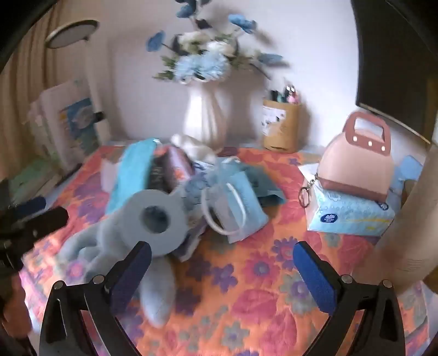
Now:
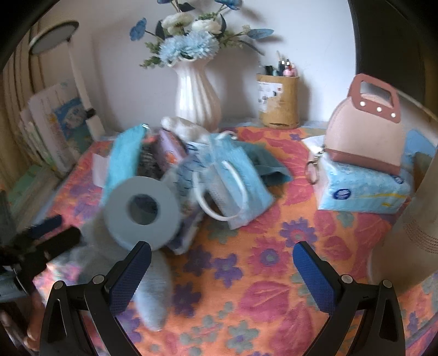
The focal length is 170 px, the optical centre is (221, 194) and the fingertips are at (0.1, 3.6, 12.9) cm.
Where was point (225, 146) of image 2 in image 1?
[230, 170]
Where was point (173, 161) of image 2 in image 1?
[180, 176]
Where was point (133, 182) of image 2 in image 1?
[146, 195]
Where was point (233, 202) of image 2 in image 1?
[234, 219]
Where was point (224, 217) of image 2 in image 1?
[225, 232]
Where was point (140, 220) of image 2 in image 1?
[153, 229]
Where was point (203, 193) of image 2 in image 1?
[208, 209]
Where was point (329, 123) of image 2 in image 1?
[323, 154]
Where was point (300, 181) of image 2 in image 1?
[293, 203]
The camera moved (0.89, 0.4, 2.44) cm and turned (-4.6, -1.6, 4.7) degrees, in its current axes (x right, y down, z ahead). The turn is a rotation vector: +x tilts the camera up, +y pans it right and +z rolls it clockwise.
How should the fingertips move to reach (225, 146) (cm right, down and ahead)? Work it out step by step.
Match in image 1: (230, 170)
Lens distortion: small
Without the rotation = (230, 170) rotated by (4.6, 1.6, -4.7) degrees = (232, 155)
Parallax in y = 155 - 146 = 9 px, too small to triangulate
Depth by eye ≈ 17.6 cm
Right of the camera ≈ 0.5 cm
Down from the camera ≈ -5.1 cm
From the fingertips = (right, down, depth) - fingertips = (0.5, -5.1, 17.6) - (0.1, 3.6, 12.9) = (0.4, -8.7, 4.7) cm
Between the fingers? no
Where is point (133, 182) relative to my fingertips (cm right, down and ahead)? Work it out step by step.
Match in image 1: (146, 195)
Lens distortion: too large to triangulate
Depth by eye ≈ 13.8 cm
Right of the camera ≈ -7.9 cm
Down from the camera ≈ -1.0 cm
From the fingertips = (right, down, depth) - fingertips = (-7.9, -1.0, 13.8) - (0.1, 3.6, 12.9) = (-8.0, -4.6, 0.9) cm
Between the fingers? no
